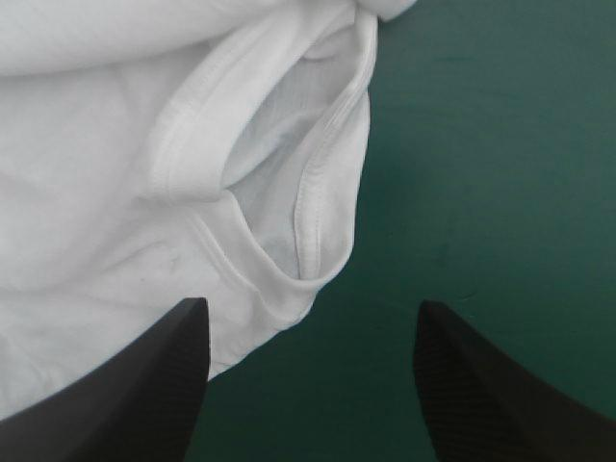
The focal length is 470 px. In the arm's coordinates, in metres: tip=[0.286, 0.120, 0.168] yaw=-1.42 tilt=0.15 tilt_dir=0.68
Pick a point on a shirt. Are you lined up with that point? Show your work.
Shirt: pixel (288, 184)
Spot straight below the gripper: (324, 239)
Error right in the picture: about -0.016 m
Error up in the picture: about 0.023 m
Picture right, in the arm's axes = (cos(yaw), sin(yaw)) = (cos(-1.42), sin(-1.42)) = (0.150, -0.989)
Picture up, in the arm's axes = (-sin(yaw), cos(yaw)) = (0.989, 0.150)
Move = error right * picture right + error up * picture up = -0.016 * (0.150, -0.989) + 0.023 * (0.989, 0.150) = (0.020, 0.019) m
New position = tip + move = (0.286, 0.120) + (0.020, 0.019) = (0.306, 0.139) m
Distance to move = sqrt(0.020^2 + 0.019^2) = 0.028 m
Lined up (within 0.02 m)? 0.028 >= 0.02, so no
